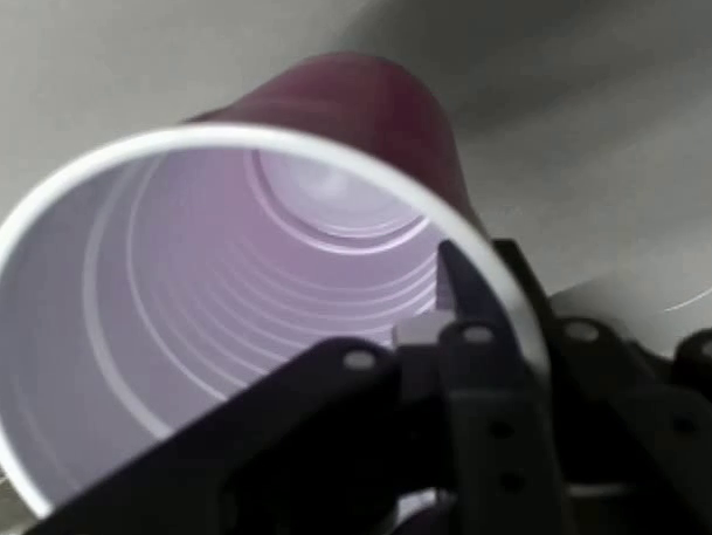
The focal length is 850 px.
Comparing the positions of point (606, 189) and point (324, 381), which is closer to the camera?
point (324, 381)

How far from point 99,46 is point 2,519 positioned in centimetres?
50.0

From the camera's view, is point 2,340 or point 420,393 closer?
point 420,393

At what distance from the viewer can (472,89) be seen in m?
0.284

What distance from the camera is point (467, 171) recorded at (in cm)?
30.6

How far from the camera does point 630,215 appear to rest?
32.2 centimetres

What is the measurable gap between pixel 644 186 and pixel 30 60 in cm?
21.9

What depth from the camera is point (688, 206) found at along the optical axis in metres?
0.320

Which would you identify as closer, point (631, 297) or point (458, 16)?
point (458, 16)

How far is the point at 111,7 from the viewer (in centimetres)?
26.1

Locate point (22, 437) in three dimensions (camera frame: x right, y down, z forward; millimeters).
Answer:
(-60, 30, 154)

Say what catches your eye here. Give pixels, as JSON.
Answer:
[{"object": "cup", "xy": [223, 262]}]

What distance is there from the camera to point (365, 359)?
120mm

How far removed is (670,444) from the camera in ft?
0.314

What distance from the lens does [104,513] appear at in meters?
0.092

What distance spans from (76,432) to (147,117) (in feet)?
0.484

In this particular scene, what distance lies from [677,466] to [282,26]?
0.208m

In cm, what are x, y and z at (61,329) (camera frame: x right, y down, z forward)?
(-5.8, 1.2, 16.7)
